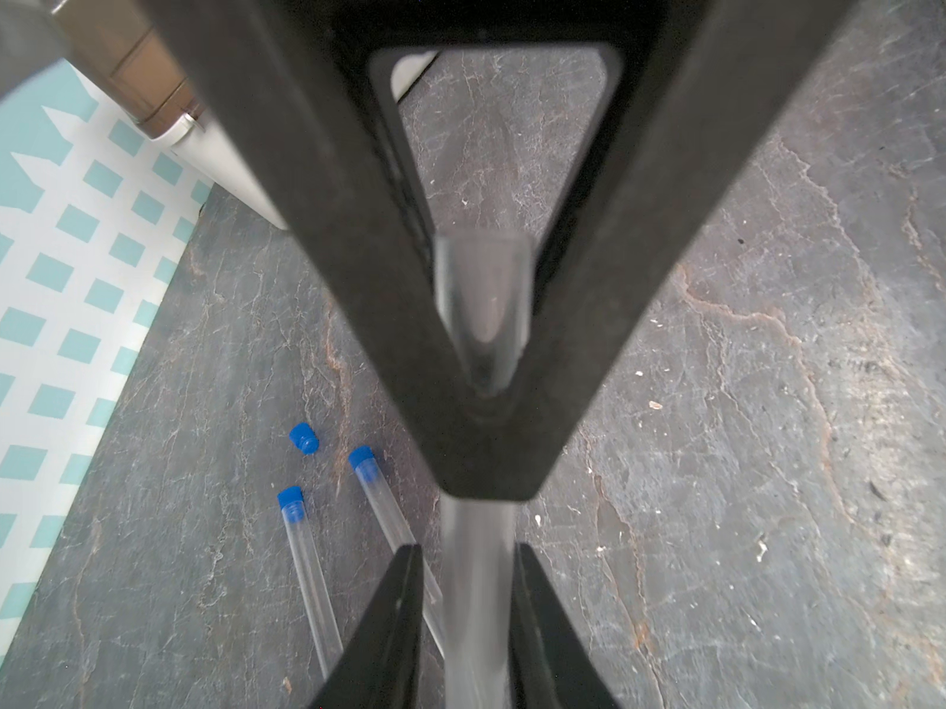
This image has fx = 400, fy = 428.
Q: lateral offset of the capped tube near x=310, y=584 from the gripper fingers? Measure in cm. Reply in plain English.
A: To line the gripper up with the capped tube near x=310, y=584, it needs to move 10.1 centimetres left.
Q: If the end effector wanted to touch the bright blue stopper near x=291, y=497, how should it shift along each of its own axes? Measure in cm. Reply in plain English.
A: The hand-frame displacement from the fingertips to the bright blue stopper near x=291, y=497 is 12.3 centimetres left, 13.3 centimetres down and 14.6 centimetres forward.
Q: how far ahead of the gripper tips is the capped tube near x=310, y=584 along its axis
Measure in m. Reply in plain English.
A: Projected onto the approach axis, the distance from the fingertips to the capped tube near x=310, y=584 comes to 0.106 metres.
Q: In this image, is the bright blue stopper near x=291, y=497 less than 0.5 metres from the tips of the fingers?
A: Yep.
